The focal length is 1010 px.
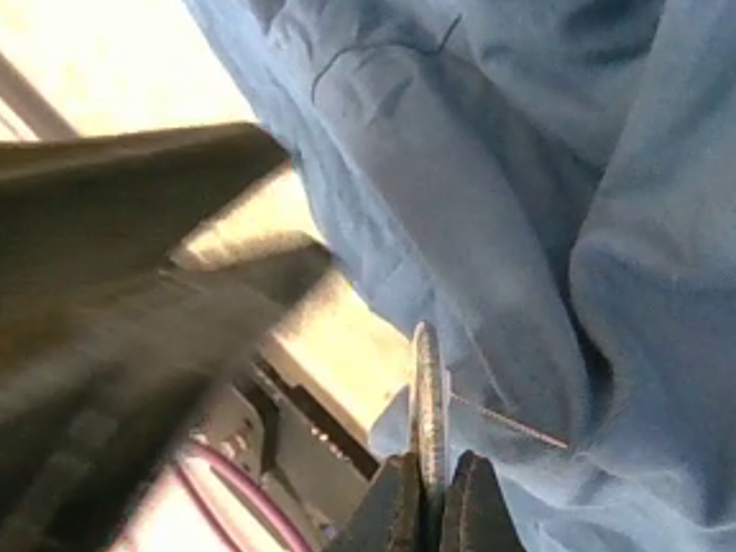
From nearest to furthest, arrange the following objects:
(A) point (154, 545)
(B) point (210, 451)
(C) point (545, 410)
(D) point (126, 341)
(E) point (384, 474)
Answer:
(E) point (384, 474)
(D) point (126, 341)
(C) point (545, 410)
(B) point (210, 451)
(A) point (154, 545)

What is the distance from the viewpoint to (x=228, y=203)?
198mm

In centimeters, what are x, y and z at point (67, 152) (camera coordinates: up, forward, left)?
(2.1, 17.9, 5.0)

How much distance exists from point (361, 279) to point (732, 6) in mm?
163

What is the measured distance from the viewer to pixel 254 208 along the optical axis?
38.2 cm

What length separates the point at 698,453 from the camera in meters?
0.172

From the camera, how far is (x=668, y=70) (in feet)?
0.585

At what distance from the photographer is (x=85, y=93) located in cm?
46.1

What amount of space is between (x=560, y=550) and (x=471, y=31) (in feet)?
0.495

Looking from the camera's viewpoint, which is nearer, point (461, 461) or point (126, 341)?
point (461, 461)

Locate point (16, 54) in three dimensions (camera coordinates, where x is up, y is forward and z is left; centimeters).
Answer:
(10.3, 50.3, 16.4)

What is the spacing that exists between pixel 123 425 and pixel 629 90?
115 millimetres

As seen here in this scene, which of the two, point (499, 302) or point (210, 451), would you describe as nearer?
point (499, 302)

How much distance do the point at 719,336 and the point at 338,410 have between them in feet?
0.858

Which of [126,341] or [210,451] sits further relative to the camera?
[210,451]

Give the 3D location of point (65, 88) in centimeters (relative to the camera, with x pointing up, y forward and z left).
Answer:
(8.4, 47.7, 13.5)

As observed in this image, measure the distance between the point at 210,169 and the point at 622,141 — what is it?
0.076m

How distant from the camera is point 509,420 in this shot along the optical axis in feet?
0.622

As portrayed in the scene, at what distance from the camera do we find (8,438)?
0.546ft

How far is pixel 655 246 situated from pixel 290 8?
0.497 feet

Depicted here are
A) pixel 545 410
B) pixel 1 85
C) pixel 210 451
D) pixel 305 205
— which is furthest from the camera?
pixel 1 85

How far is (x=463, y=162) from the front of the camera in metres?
0.199

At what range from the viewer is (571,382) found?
0.179m
